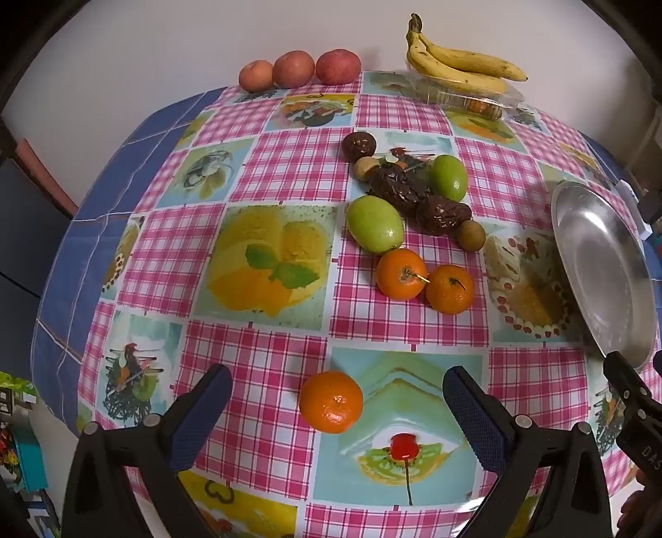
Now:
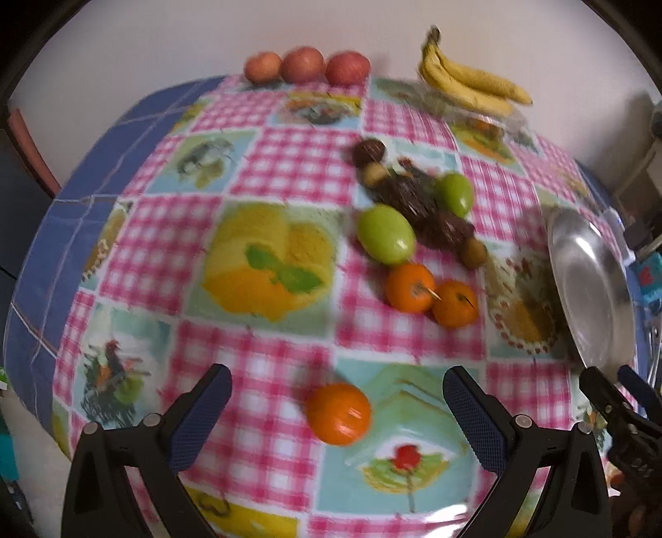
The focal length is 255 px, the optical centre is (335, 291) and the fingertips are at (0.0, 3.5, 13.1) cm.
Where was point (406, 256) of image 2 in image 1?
[396, 244]
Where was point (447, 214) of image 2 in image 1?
[440, 199]
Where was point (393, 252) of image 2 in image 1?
[381, 241]
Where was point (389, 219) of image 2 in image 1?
[376, 209]
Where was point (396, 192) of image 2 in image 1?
[385, 182]
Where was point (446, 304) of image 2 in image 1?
[437, 288]
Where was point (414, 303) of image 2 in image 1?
[402, 289]
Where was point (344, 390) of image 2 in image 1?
[335, 379]
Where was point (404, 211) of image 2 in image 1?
[394, 200]
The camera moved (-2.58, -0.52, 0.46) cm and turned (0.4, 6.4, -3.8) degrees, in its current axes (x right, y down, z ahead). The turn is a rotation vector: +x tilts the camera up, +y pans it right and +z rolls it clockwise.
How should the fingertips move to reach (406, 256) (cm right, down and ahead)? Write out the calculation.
Same point in image 1: (396, 244)
Lens distortion: small
Corrected for the turn = (396, 244) rotated by (-0.4, -6.4, 3.8) degrees = (369, 250)
Shift in x = 369 - 406 = -37 px
Pixels from centre = 369 - 335 = 34 px
Depth = (focal length × move right - pixels from centre × move ahead) / shift = (255 × (-2.58) - 34 × 0.46) / (-37) = (-657.9 - 15.64) / (-37) = -673.54 / (-37) = 18.2 cm
Right of the camera ≈ 5.3 cm
Down from the camera ≈ -2.5 cm
From the fingertips = (right, down, depth) - fingertips = (5.3, -2.5, 18.2) - (0.0, 3.5, 13.1) = (5.3, -6.0, 5.1) cm
If I closed now, would that point be between the fingertips? no
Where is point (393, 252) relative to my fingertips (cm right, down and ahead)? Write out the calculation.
Same point in image 1: (381, 241)
Lens distortion: small
Corrected for the turn = (381, 241) rotated by (-0.4, -6.4, 3.8) degrees = (355, 246)
Shift in x = 355 - 393 = -38 px
Pixels from centre = 355 - 335 = 20 px
Depth = (focal length × move right - pixels from centre × move ahead) / shift = (255 × (-2.58) - 20 × 0.46) / (-38) = (-657.9 - 9.2) / (-38) = -667.1 / (-38) = 17.6 cm
Right of the camera = (x - centre x) × depth / focal length = (393 - 335) × 17.6 / 255 = 4.0 cm
Down from the camera = (y - centre y) × depth / focal length = (252 - 291) × 17.6 / 255 = -2.7 cm
From the fingertips = (right, down, depth) - fingertips = (4.0, -2.7, 17.6) - (0.0, 3.5, 13.1) = (4.0, -6.2, 4.5) cm
If I closed now, would that point be between the fingertips? no
